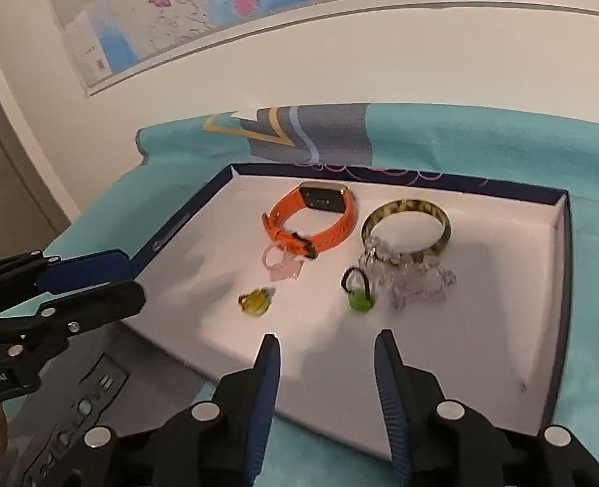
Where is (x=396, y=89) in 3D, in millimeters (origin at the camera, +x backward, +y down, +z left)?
(-307, -144, -88)

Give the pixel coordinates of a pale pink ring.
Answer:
(285,262)

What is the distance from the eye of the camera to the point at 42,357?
0.118 meters

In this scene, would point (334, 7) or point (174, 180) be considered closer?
point (334, 7)

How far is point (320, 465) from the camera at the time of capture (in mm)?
149

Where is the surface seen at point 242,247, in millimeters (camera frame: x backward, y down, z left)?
(-290, 3, 46)

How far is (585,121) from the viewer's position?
0.213 metres

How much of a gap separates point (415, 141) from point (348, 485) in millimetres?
278

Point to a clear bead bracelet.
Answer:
(414, 280)

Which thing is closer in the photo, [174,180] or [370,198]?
[370,198]

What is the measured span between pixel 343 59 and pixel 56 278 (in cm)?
30.2

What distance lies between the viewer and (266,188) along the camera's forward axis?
0.336 m

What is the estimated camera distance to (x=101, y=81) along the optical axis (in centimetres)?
57.0

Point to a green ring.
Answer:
(360, 296)

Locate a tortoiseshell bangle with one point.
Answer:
(406, 224)

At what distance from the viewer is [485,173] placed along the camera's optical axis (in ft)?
0.921

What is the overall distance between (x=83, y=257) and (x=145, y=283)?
0.096 m

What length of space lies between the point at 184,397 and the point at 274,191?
197 millimetres

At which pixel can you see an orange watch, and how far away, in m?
(317,215), 0.289 m

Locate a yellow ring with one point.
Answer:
(256, 303)

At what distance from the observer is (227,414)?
79 mm

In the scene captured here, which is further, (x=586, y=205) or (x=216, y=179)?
(x=216, y=179)

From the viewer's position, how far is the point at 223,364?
211 mm
